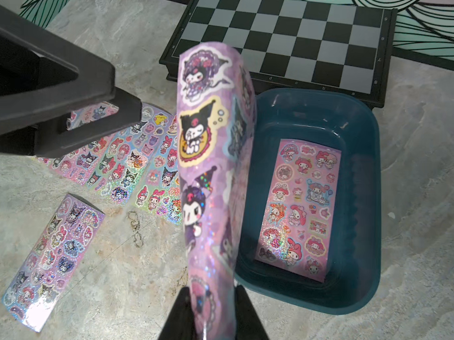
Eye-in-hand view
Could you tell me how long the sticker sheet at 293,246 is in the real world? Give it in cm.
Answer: 17.4
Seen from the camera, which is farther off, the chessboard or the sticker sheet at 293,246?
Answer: chessboard
